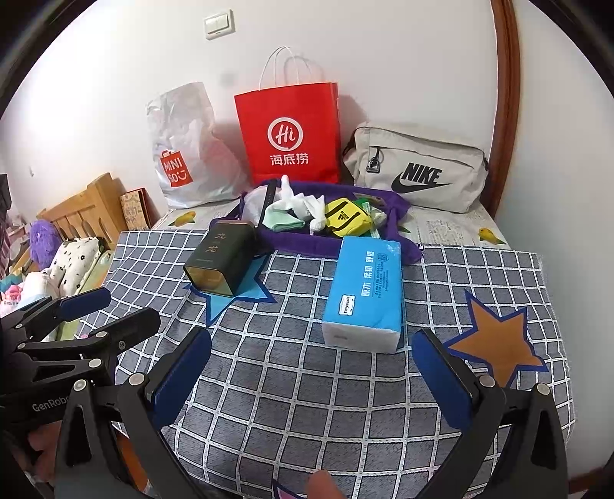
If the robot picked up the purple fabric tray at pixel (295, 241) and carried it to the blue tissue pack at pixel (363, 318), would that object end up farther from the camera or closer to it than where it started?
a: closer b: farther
a
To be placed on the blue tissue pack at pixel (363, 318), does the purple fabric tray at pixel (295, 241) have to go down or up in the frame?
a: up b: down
b
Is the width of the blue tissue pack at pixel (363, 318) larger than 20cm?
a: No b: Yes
a
